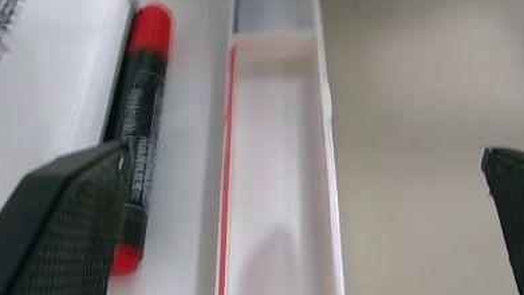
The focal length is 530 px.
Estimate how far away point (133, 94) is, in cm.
19.2
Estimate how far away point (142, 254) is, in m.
0.164
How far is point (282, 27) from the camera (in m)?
0.219
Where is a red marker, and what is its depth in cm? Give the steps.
Location: (136, 115)
Endpoints: (109, 136), (157, 142)
Apparent span = sqrt((157 - 109)**2 + (142 - 136)**2) = 48 px
Real span ~ 1.6 cm
Distance from the camera = focal length * real span / apparent span = 530 * 1.6 / 48 = 17.7 cm
